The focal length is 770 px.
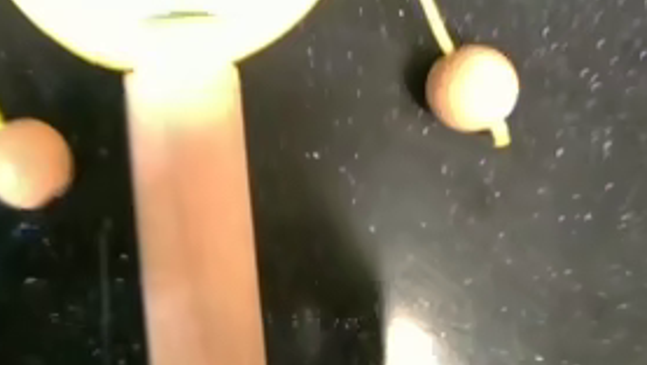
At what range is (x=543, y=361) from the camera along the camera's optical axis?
13.4 centimetres

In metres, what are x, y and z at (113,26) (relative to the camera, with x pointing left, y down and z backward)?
(0.026, -0.020, -0.093)

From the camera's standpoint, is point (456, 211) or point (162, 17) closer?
point (162, 17)

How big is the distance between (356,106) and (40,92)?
49mm

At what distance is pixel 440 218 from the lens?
127 millimetres

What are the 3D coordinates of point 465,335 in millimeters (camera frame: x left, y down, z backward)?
(-22, 24, -130)

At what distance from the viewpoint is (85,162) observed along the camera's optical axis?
4.41 inches

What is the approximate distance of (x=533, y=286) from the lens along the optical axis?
0.132 metres

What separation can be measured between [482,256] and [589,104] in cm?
3.0

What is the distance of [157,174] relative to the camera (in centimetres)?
10.1

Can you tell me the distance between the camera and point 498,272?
0.429 ft

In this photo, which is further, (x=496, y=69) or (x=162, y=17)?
(x=496, y=69)

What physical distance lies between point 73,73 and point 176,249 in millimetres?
32

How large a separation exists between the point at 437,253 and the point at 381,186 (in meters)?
0.014

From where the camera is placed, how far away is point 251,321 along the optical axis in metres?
0.108

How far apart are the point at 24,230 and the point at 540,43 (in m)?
0.086

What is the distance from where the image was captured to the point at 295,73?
11.9cm

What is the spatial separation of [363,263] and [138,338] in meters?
0.037

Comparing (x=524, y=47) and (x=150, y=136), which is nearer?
(x=150, y=136)

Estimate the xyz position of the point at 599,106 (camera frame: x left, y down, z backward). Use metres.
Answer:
(-0.043, -0.012, -0.133)

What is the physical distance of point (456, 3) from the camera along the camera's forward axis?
125mm
